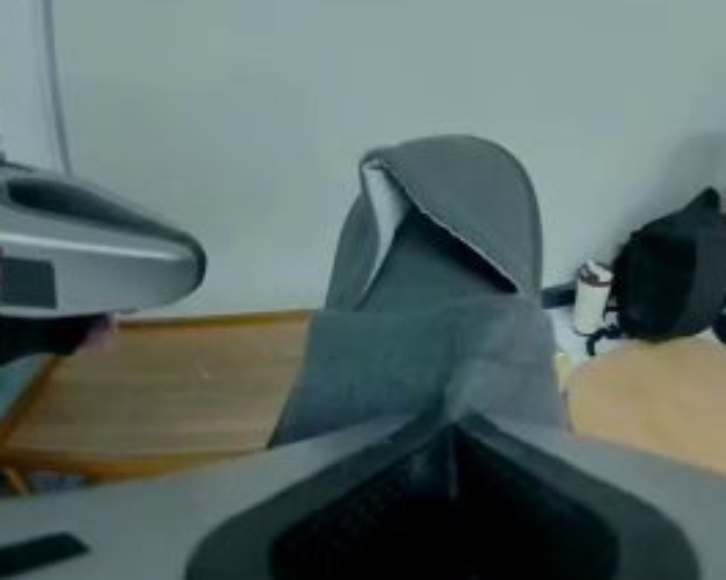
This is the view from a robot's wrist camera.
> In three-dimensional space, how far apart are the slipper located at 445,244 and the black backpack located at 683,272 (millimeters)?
929 mm
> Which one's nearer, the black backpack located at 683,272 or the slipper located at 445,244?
The slipper
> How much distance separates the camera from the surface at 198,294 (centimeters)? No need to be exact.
85 cm
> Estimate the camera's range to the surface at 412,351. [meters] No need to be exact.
0.13 m
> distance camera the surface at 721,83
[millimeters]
739 mm
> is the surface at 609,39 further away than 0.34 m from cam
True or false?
True
